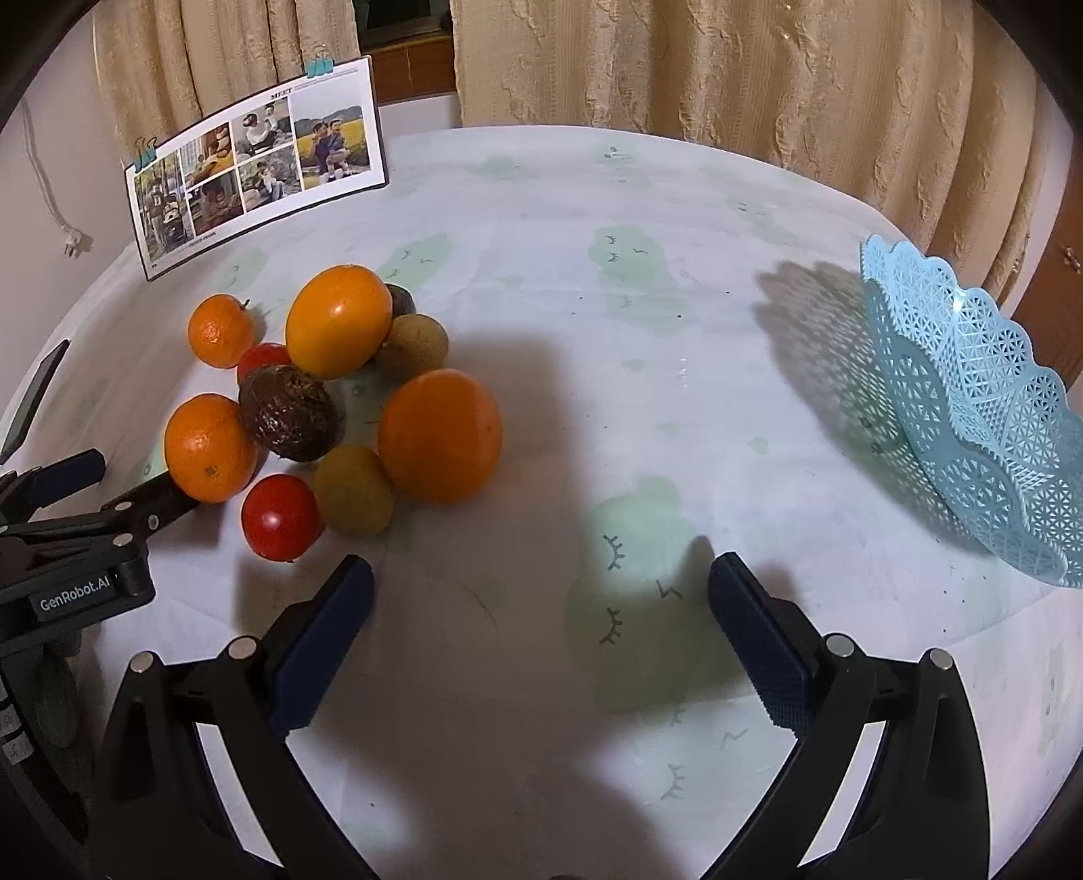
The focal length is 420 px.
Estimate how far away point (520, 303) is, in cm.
18.7
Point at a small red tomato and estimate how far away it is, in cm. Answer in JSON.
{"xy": [279, 514], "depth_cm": 10.3}
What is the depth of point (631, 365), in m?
0.16
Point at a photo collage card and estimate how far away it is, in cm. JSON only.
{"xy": [298, 145], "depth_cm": 26.4}
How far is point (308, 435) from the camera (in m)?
0.12
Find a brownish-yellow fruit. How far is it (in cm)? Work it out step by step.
Location: (415, 346)
Edge pixels: (398, 381), (431, 318)
Apparent size = √((431 - 398)² + (381 - 318)²) = 71 px
Real size ≈ 2.7 cm
Distance from the camera = focal length × real size / apparent size = 420 × 2.7 / 71 = 16.0 cm
